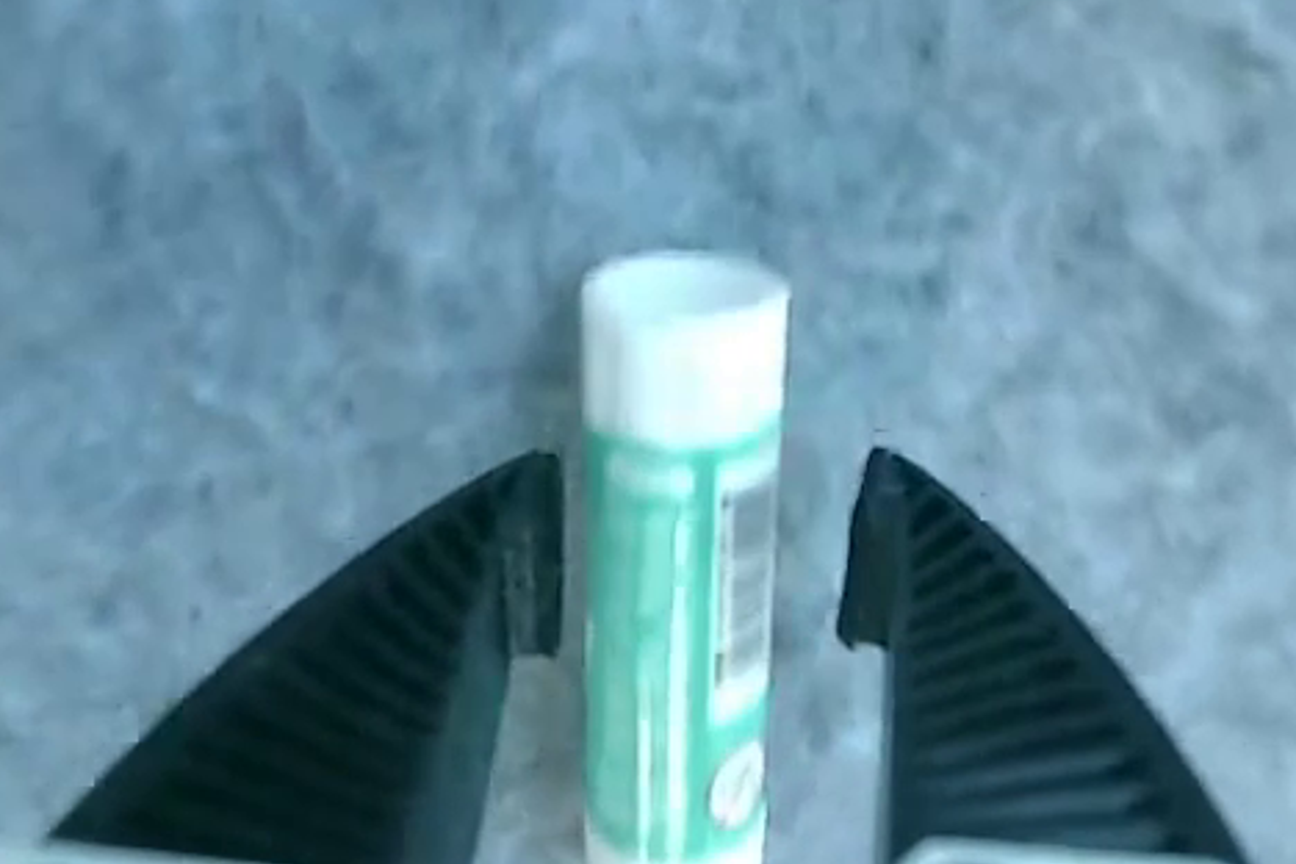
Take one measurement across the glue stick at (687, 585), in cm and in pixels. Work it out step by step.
Real span ~ 1.8 cm
Edges: (585, 585), (771, 585)
Span in pixels = 771 - 585 = 186 px
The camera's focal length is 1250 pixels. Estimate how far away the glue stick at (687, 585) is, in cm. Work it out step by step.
Distance = focal length * real span / span in pixels = 1250 * 1.8 / 186 = 12.1 cm
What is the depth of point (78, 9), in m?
0.125
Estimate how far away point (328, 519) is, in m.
0.142
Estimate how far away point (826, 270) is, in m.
0.133
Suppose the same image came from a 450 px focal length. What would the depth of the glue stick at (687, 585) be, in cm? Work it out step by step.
Distance = focal length * real span / span in pixels = 450 * 1.8 / 186 = 4.4 cm
